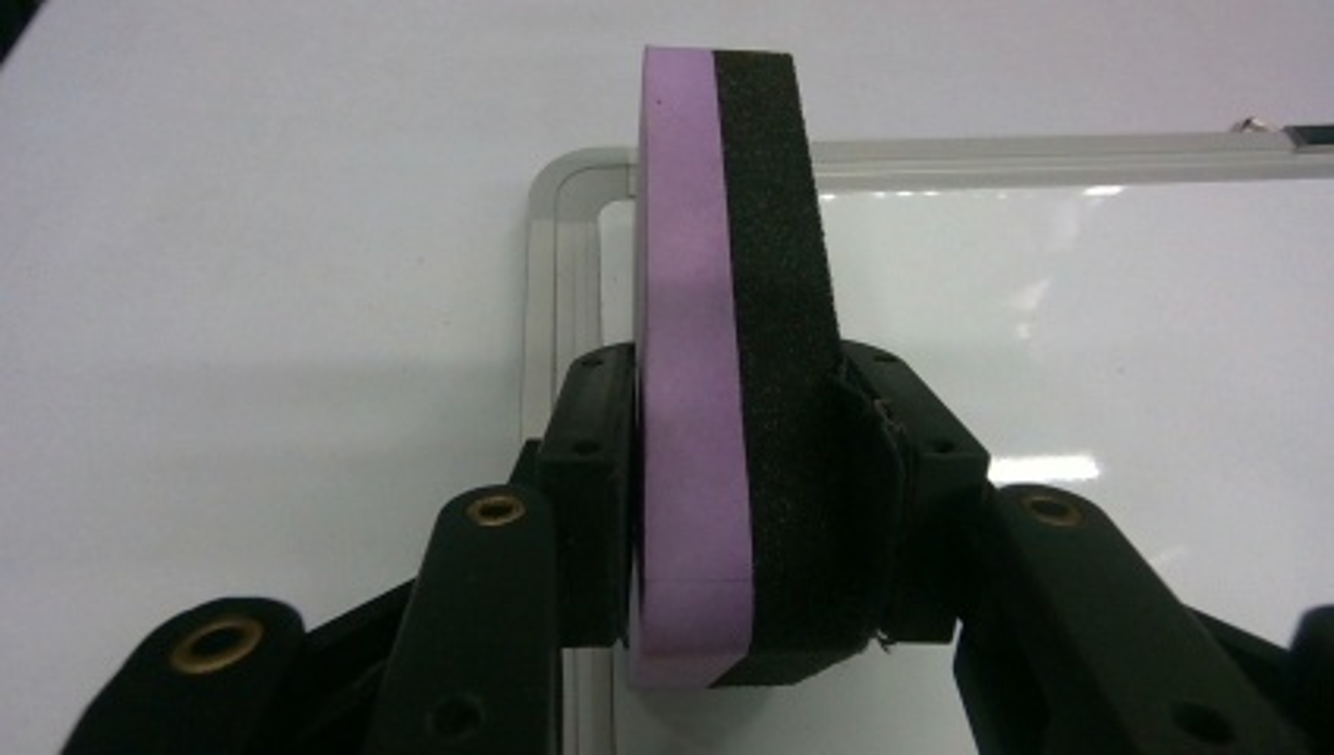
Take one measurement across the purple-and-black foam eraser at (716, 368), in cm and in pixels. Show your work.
Physical size ≈ 2.5 cm
Edge pixels: (639, 367), (837, 370)
Size in pixels = √((837 − 639)² + (370 − 367)²) = 198 px
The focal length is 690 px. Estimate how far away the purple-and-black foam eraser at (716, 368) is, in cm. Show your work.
Distance from the camera = focal length × physical size ÷ size in pixels = 690 × 2.5 ÷ 198 = 8.7 cm
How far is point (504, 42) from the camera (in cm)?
21.9
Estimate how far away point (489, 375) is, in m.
0.159
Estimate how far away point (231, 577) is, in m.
0.136
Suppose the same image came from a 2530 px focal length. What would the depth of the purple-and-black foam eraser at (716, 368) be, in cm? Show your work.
Distance from the camera = focal length × physical size ÷ size in pixels = 2530 × 2.5 ÷ 198 = 31.9 cm
